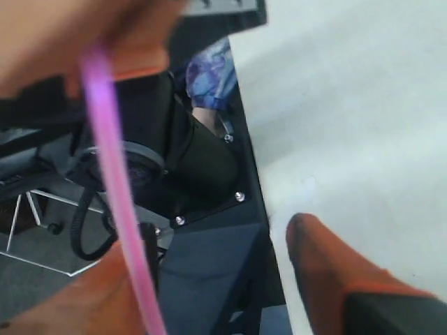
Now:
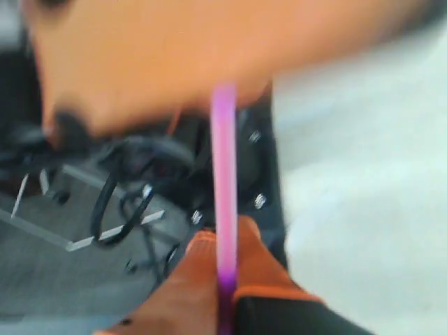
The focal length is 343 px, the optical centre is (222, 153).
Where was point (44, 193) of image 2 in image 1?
[38, 223]
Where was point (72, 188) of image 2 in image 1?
[66, 216]
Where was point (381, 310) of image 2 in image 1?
hidden
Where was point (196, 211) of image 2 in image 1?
[178, 217]
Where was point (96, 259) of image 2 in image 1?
hidden
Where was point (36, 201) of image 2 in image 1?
[31, 234]
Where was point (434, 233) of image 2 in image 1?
[412, 205]
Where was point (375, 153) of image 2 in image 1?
[347, 136]
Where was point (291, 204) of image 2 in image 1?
[272, 196]
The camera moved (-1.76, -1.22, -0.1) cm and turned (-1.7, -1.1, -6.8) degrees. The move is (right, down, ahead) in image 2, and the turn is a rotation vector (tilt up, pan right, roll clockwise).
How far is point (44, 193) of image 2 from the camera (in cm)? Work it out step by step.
Same point in image 1: (38, 223)
Lens distortion: small
Corrected for the turn = (38, 223) rotated by (1.7, 1.1, 6.8) degrees = (41, 190)
Parallax in x = 41 - 44 = -3 px, too small to triangulate
Depth by eye ≈ 213.9 cm
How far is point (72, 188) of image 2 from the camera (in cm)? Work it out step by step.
Same point in image 1: (66, 216)
Lens distortion: small
Corrected for the turn = (66, 216) rotated by (1.7, 1.1, 6.8) degrees = (69, 187)
Parallax in x = 69 - 72 = -3 px, too small to triangulate
Depth by eye ≈ 206.2 cm
